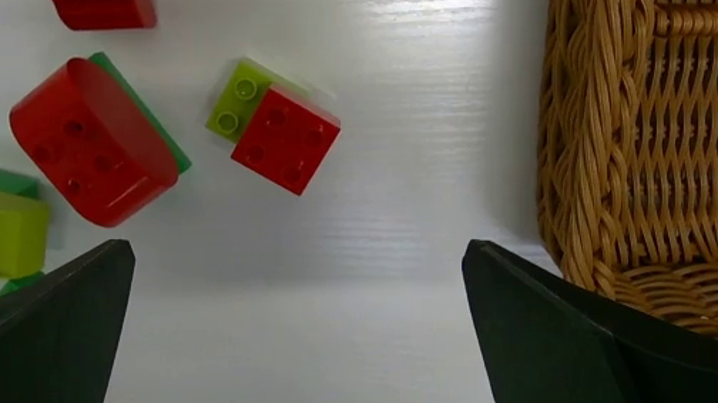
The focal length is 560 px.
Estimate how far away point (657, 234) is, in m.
0.245
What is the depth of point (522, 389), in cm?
11.1
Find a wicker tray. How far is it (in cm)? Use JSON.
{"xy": [596, 104], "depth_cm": 18.0}
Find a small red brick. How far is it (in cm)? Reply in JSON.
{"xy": [287, 141], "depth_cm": 21.2}
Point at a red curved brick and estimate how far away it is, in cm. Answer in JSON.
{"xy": [91, 140], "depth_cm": 20.5}
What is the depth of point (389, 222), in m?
0.259
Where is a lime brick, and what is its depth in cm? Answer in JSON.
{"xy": [240, 100], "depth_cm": 22.8}
